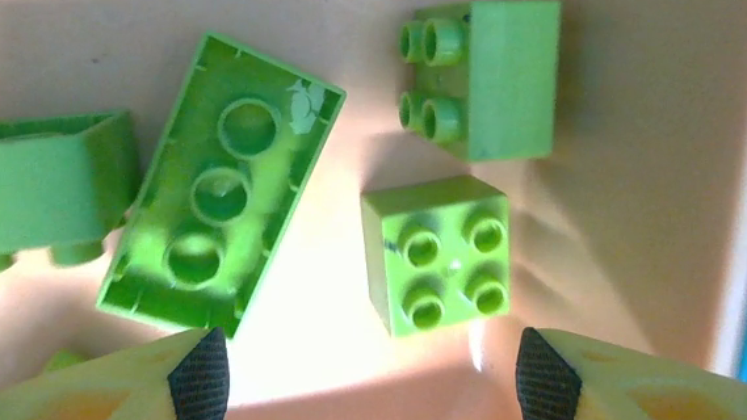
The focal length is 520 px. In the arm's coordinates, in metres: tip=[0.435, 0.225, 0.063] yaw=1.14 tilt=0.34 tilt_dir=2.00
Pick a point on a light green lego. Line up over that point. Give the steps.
Light green lego: at (435, 236)
Where the gripper would land: (333, 263)
Error right in the image ≈ 0.020 m
Error up in the image ≈ 0.014 m
Image right, in the arm's axes = (cos(yaw), sin(yaw)) = (cos(1.14), sin(1.14)) = (0.418, 0.909)
Image up, in the arm's axes = (-sin(yaw), cos(yaw)) = (-0.909, 0.418)
Move = error right × image right + error up × image up = 0.020 × (0.418, 0.909) + 0.014 × (-0.909, 0.418) = (-0.004, 0.024) m
Target = tip + move = (0.435, 0.225) + (-0.004, 0.024) = (0.431, 0.249) m
Distance to move = √((-0.004)² + 0.024²) = 0.024 m
Lined up before moving (within 0.02 m)? 0.024 ≥ 0.02, so no
